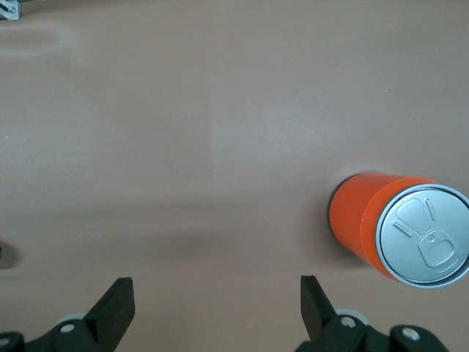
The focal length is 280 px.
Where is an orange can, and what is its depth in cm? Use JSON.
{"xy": [403, 223], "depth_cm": 43.6}
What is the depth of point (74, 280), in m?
0.655
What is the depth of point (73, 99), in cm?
62.6
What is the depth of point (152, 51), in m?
0.617
